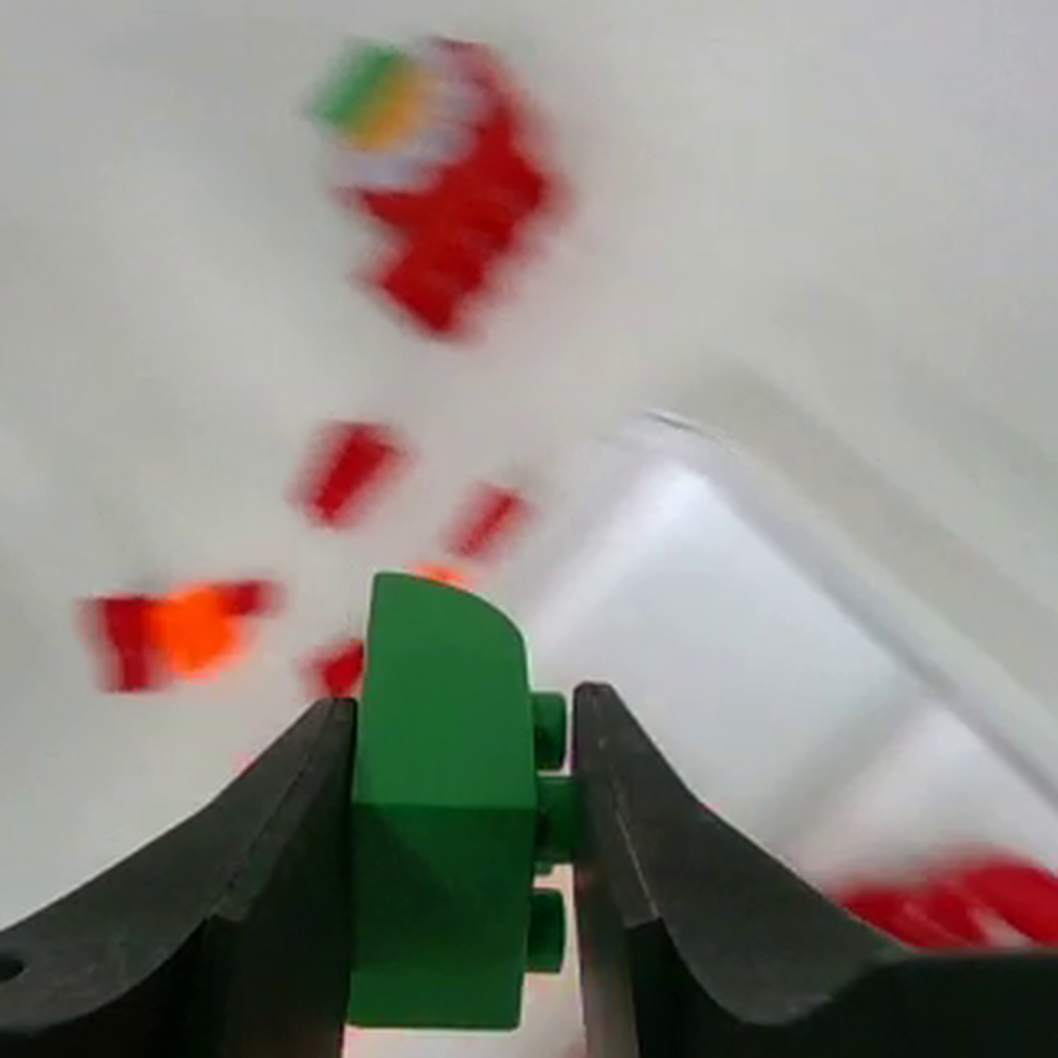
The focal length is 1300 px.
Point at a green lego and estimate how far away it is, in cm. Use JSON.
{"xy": [440, 800], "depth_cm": 12.6}
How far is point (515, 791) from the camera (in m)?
0.128
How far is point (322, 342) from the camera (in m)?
0.439
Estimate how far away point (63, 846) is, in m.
0.446
